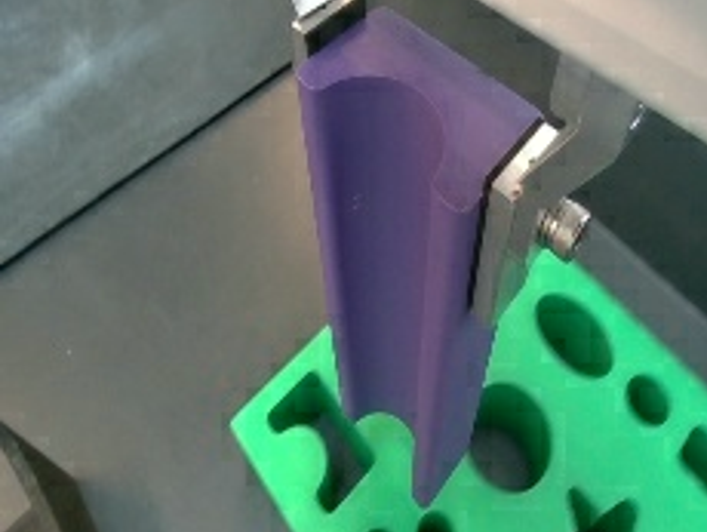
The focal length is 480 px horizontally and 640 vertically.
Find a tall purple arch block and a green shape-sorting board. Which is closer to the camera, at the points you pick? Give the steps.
Tall purple arch block: pixel (404, 133), depth ≈ 13.2 cm
Green shape-sorting board: pixel (628, 459), depth ≈ 27.9 cm
Depths: 13.2 < 27.9
Closer: tall purple arch block
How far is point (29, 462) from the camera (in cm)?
26.8
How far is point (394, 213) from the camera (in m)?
0.150
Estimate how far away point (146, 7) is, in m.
0.436
